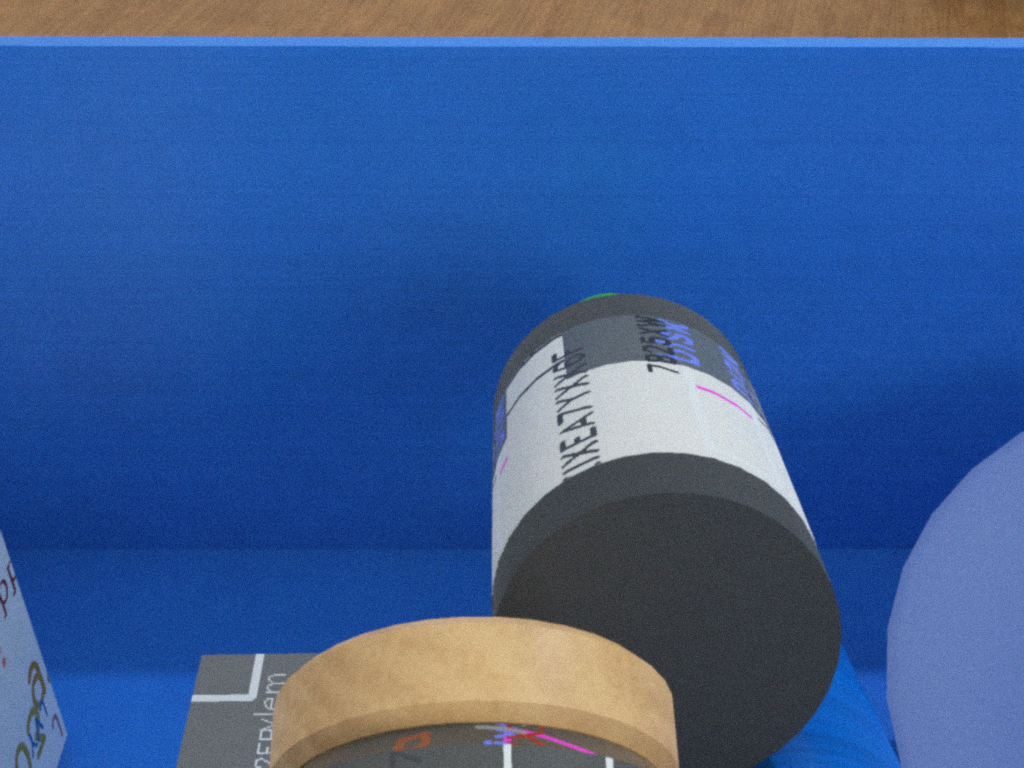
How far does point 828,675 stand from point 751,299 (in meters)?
0.18

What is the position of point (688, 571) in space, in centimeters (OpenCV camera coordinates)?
(2.9, 3.1, 24.8)

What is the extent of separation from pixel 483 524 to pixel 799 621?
219 millimetres

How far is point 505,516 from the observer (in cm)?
27.2

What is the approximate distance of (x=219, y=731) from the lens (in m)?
0.31

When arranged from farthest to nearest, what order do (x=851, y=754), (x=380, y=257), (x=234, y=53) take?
(x=380, y=257) → (x=234, y=53) → (x=851, y=754)

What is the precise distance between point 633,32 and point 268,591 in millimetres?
2234

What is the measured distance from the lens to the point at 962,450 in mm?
448

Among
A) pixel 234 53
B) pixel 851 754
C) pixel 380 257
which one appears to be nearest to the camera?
pixel 851 754

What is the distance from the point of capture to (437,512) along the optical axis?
46.0 centimetres

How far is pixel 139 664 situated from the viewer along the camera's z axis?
42.7 cm

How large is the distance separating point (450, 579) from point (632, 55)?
17.2cm

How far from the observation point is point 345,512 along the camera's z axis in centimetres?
46.0

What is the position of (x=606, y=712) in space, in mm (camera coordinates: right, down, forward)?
(12, 43, 194)

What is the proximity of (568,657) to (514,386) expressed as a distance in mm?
126

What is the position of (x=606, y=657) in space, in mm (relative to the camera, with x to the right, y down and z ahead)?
(13, 37, 200)

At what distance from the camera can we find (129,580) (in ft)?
1.50

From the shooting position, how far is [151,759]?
0.40m

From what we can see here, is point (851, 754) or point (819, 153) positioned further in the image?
point (819, 153)

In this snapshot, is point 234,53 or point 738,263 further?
point 738,263

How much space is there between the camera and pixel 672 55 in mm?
376

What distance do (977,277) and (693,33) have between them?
2232 millimetres
